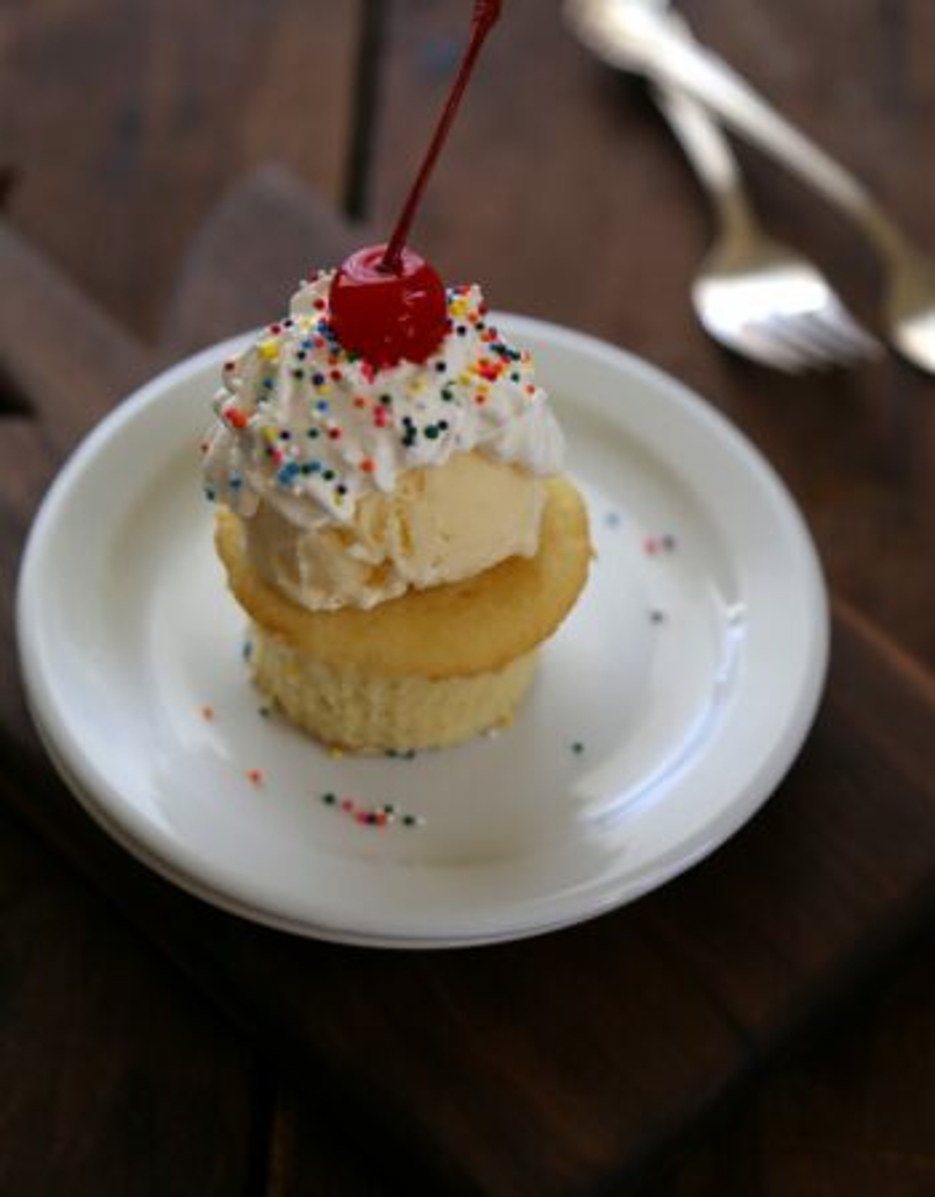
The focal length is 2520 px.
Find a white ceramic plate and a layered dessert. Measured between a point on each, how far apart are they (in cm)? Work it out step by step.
White ceramic plate: at (484, 808), depth ≈ 48.6 cm
Layered dessert: at (394, 525), depth ≈ 46.2 cm
Gap across the image ≈ 5.6 cm
Depth gap = 48.6 - 46.2 = 2.4 cm
Distance = √(gap across the image² + depth gap²) = √(5.6² + 2.4²) = 6.1 cm
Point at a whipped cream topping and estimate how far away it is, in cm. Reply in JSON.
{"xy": [367, 412], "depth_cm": 45.4}
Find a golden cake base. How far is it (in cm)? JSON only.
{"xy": [415, 642], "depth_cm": 47.3}
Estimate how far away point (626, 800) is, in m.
0.484
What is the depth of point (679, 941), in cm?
46.9
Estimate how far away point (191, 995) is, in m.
0.471
